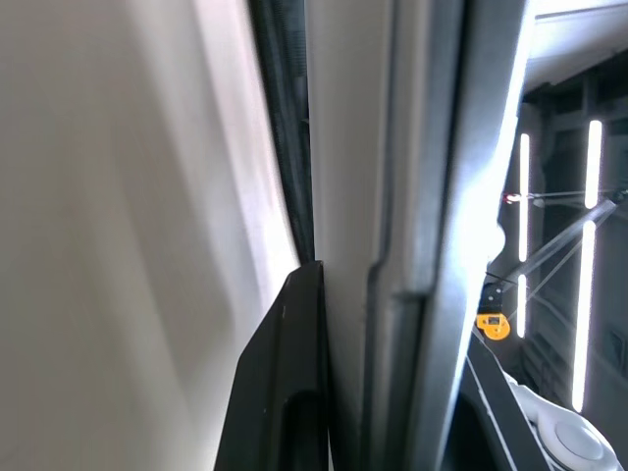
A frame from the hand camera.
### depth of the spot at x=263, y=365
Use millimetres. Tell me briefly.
Roughly 64mm.

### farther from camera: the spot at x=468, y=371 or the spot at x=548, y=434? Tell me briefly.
The spot at x=548, y=434, I'd say.

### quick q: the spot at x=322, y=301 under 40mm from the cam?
no

